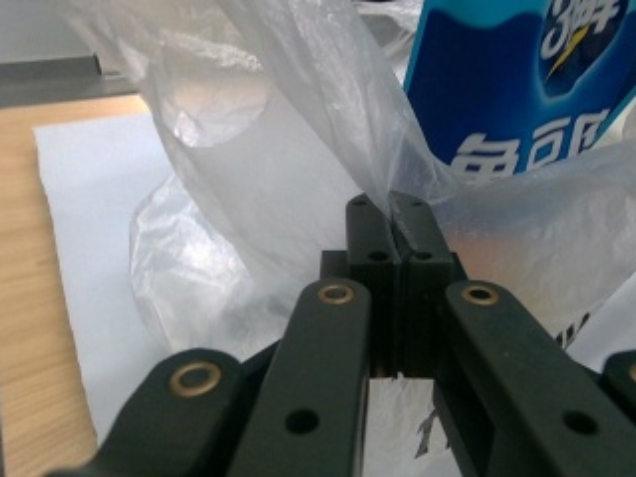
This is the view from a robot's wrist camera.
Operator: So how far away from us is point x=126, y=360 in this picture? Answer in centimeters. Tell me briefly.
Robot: The camera is separated from point x=126, y=360 by 26.0 centimeters.
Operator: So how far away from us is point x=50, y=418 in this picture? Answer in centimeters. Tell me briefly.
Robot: The camera is separated from point x=50, y=418 by 25.0 centimeters.
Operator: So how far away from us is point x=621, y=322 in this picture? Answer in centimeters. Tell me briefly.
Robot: The camera is separated from point x=621, y=322 by 31.7 centimeters.
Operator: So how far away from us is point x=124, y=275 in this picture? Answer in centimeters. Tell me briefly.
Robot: The camera is separated from point x=124, y=275 by 29.9 centimeters.
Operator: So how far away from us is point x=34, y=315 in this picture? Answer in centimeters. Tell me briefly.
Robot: The camera is separated from point x=34, y=315 by 29.1 centimeters.
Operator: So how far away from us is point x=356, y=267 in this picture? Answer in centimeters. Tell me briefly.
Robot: The camera is separated from point x=356, y=267 by 8.4 centimeters.
